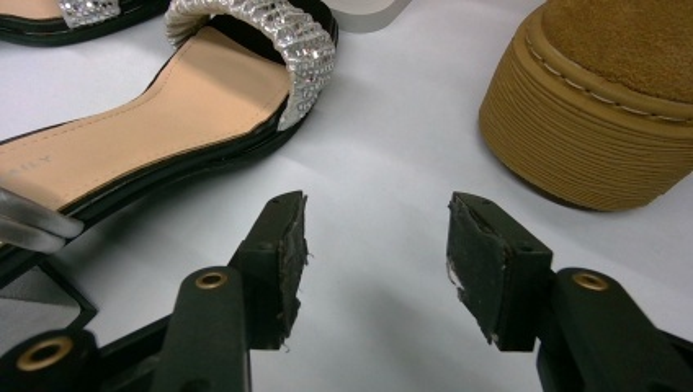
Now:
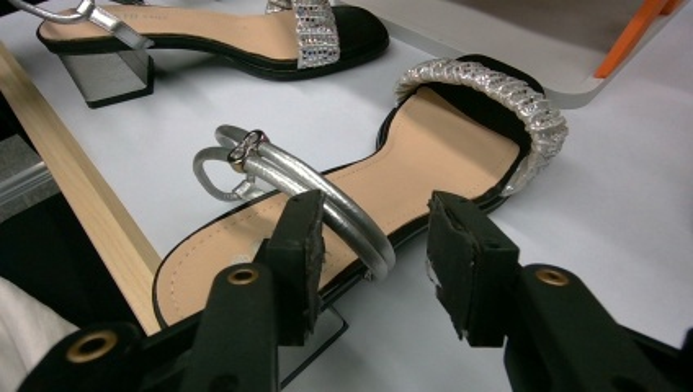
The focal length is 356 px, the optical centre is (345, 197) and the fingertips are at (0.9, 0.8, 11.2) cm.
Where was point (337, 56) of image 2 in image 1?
[116, 8]
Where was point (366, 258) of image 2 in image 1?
[15, 237]
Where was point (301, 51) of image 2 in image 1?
[62, 5]
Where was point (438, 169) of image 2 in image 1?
[205, 111]
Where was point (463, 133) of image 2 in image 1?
[241, 69]
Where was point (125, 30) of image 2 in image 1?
out of view
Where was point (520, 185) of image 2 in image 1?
[292, 115]
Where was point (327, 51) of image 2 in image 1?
[99, 2]
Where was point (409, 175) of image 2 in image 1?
[160, 122]
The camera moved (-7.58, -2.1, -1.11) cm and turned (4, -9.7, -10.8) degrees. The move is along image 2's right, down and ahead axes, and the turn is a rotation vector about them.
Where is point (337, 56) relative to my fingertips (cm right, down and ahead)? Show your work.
In image 1: (116, 8)
Lens distortion: small
Without the rotation = (116, 8) rotated by (-4, 9.7, 10.8) degrees = (231, 22)
Parallax in x = 231 − 337 = -106 px
Pixels from centre = 231 − 345 = -114 px
Depth = (focal length × move right − pixels from centre × move ahead) ÷ parallax = (356 × (-7.58) − (-114) × (-1.11)) ÷ (-106) = (-2698.48 − 126.54) ÷ (-106) = -2825.02 ÷ (-106) = 26.7 cm
Right of the camera = (x − centre x) × depth ÷ focal length = (337 − 345) × 26.7 ÷ 356 = -0.6 cm
Down from the camera = (y − centre y) × depth ÷ focal length = (56 − 197) × 26.7 ÷ 356 = -10.6 cm
Offset = (right, down, depth) − fingertips = (-0.6, -10.6, 26.7) − (0.9, 0.8, 11.2) = (-1.5, -11.4, 15.5) cm
Between the fingers? no
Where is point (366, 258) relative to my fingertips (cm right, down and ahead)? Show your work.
In image 1: (15, 237)
Lens distortion: too large to triangulate
Depth ≈ 9.4 cm
Right of the camera = (x − centre x) × depth ÷ focal length = (366 − 345) × 9.4 ÷ 356 = 0.6 cm
Down from the camera = (y − centre y) × depth ÷ focal length = (258 − 197) × 9.4 ÷ 356 = 1.6 cm
Offset = (right, down, depth) − fingertips = (0.6, 1.6, 9.4) − (0.9, 0.8, 11.2) = (-0.3, 0.8, -1.8) cm
Between the fingers? yes
